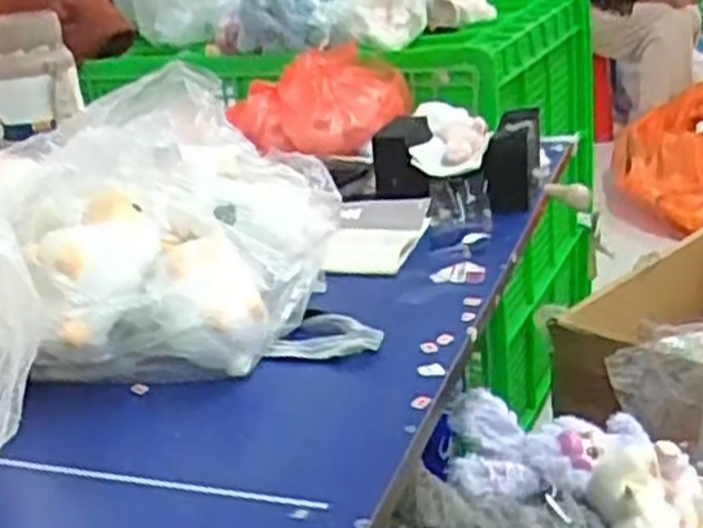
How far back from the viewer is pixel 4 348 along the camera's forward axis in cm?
44.0

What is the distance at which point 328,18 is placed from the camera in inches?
44.68

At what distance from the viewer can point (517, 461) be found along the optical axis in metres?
0.906

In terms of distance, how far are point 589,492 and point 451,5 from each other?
0.725 metres

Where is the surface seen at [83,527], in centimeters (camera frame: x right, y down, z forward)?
(-14.7, 14.4, 49.6)

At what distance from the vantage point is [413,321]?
0.644 m

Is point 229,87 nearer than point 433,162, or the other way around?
point 433,162

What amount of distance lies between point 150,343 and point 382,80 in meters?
0.563

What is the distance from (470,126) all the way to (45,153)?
456 millimetres

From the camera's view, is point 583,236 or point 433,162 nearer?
point 433,162

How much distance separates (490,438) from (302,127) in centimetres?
38.2

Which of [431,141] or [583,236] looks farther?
[583,236]

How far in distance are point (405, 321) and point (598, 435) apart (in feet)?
1.262

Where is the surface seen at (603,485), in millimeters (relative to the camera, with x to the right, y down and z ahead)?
(240, 211, 853)

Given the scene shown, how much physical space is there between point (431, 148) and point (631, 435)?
1.248 feet

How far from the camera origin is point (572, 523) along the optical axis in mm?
826

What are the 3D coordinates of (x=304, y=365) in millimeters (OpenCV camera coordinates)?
(-31, 68, 607)

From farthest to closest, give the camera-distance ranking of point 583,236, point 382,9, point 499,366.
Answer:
point 583,236 > point 499,366 > point 382,9

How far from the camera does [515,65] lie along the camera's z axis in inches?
47.75

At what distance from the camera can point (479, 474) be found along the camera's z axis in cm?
88.5

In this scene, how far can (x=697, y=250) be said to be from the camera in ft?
4.768

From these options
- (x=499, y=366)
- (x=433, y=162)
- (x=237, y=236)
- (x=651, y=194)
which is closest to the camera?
(x=237, y=236)

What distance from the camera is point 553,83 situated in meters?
1.497
